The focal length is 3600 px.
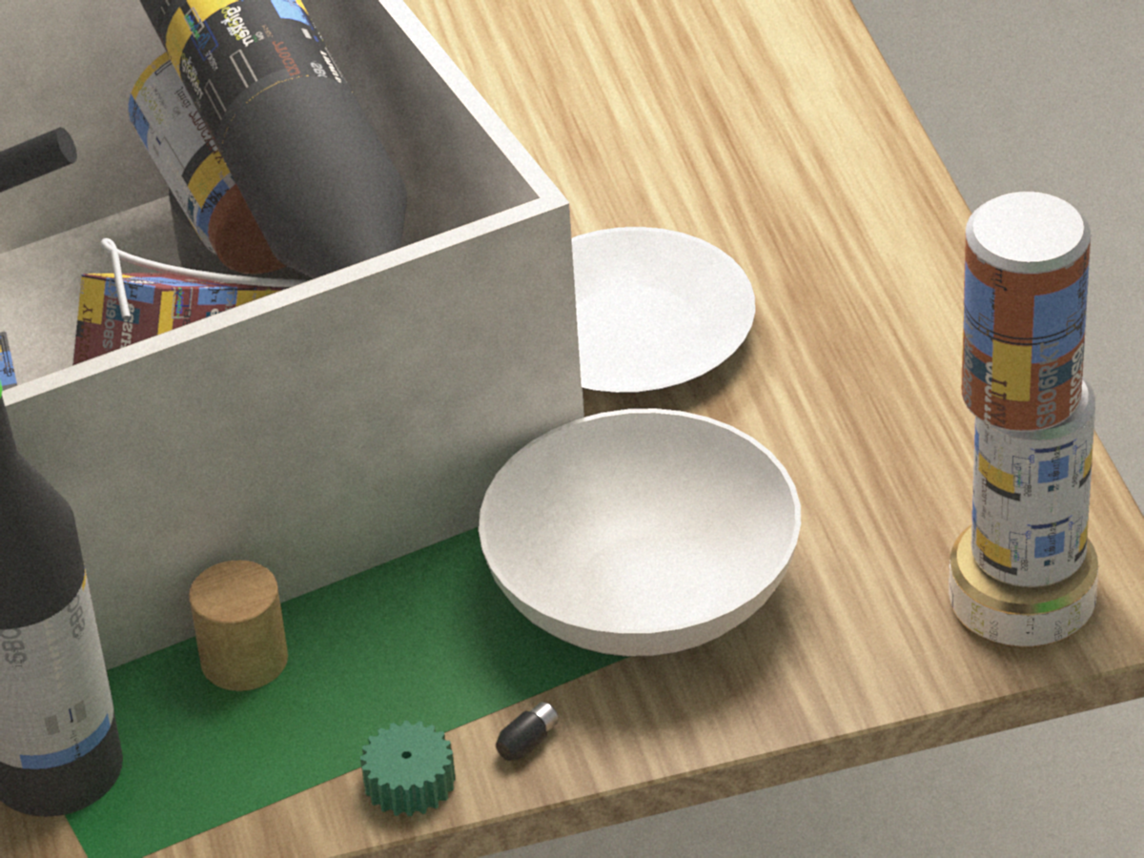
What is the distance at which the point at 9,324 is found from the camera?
2.320 m

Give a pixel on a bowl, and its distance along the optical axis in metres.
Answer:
(640, 530), 2.146 metres

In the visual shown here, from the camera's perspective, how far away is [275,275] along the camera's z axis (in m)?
2.318

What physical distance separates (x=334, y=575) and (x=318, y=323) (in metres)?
0.193

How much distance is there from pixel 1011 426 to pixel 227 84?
52.7 centimetres

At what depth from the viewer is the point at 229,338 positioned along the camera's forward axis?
1980 millimetres

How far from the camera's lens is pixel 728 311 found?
227.4 centimetres

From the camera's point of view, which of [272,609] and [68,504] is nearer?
[68,504]

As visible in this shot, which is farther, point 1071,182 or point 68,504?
point 1071,182

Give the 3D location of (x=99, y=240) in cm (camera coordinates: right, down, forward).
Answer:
(-31.2, -12.4, 237.8)

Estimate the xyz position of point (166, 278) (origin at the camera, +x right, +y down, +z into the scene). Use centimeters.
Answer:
(-24.1, -8.9, 214.1)

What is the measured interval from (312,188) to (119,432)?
204 millimetres

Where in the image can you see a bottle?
(286, 129)

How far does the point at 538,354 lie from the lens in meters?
2.098

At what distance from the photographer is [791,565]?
2.125m

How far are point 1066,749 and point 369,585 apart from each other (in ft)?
4.058

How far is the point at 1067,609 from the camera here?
204.8cm

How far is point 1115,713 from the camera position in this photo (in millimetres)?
3244

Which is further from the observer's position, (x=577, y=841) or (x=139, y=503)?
(x=577, y=841)
